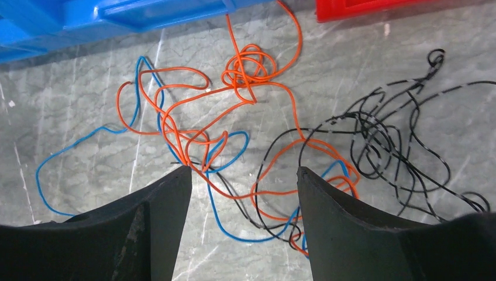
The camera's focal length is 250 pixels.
**how far is the blue bin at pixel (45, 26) in front of gripper along the direction its pointing
(A) 1.5 inches (B) 0.5 inches (C) 2.6 inches (D) 0.9 inches**
(C) 2.6 inches

**For alignment with the blue bin, is a rightward move of the end effector required?
(A) No (B) Yes**
(A) No

